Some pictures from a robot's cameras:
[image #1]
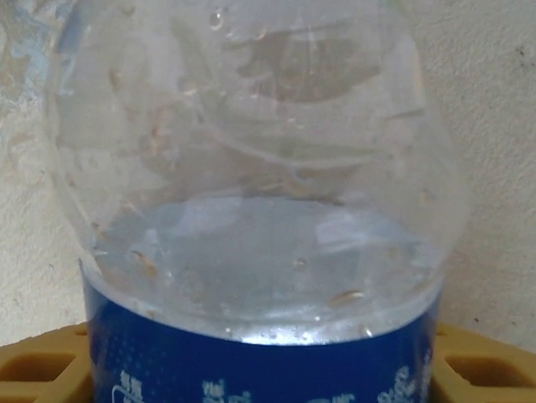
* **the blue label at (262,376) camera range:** 2.0 inches
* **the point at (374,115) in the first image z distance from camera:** 3.5 inches
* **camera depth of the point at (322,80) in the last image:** 3.4 inches
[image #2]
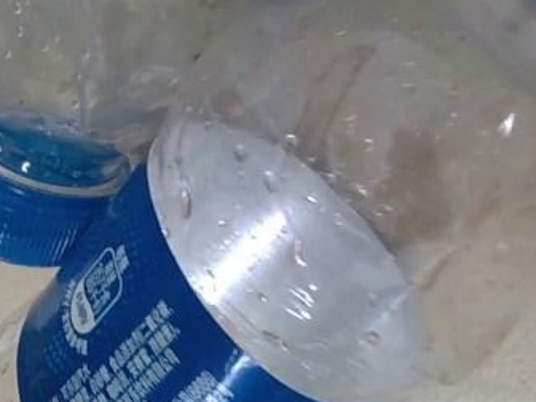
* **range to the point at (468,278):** 3.0 inches
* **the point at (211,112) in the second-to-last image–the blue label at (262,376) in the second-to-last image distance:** 2.3 inches
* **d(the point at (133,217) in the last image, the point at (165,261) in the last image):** 0.4 inches
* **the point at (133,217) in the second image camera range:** 3.4 inches
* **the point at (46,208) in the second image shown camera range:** 4.5 inches
